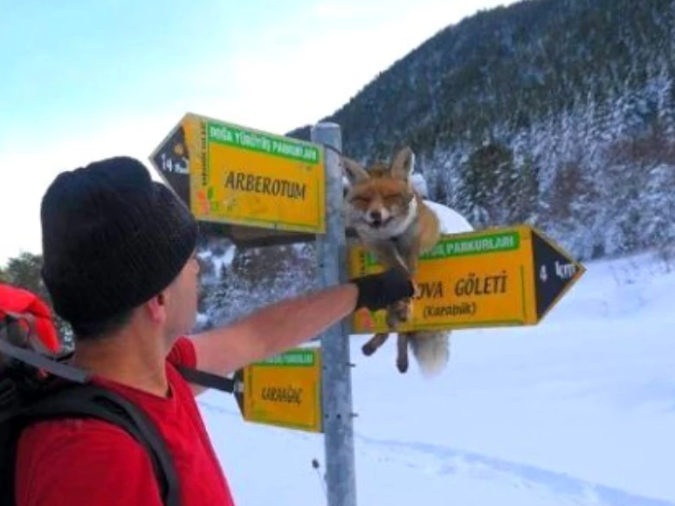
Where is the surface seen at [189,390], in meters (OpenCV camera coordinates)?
(-0.31, 0.29, 1.64)

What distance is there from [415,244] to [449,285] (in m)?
0.17

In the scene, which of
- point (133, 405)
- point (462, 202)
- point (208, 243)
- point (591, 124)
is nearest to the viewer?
point (133, 405)

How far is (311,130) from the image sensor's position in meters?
2.79

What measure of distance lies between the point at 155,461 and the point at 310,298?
4.13ft

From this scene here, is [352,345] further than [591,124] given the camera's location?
No

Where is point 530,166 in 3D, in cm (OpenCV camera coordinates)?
(906, -409, 3849)

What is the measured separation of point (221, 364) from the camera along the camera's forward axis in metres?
2.11

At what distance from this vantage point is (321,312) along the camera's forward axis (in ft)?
7.51

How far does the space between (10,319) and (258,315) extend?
1.05 m

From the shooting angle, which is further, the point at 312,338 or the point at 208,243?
the point at 208,243

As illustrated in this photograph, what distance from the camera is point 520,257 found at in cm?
239

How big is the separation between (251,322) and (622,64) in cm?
6307

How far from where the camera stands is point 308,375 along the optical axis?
8.67 feet

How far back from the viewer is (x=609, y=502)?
5.33 meters

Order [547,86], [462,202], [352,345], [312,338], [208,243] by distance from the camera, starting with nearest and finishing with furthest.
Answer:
[312,338] < [208,243] < [352,345] < [462,202] < [547,86]

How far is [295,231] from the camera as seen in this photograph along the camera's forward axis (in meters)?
2.55

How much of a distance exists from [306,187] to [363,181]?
7.5 inches

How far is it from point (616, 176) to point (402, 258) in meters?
25.4

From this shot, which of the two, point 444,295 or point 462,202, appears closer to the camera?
point 444,295

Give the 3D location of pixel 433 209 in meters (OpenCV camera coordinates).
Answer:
(0.33, -0.15, 2.78)

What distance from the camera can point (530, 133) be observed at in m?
51.6

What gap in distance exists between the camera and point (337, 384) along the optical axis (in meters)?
2.55
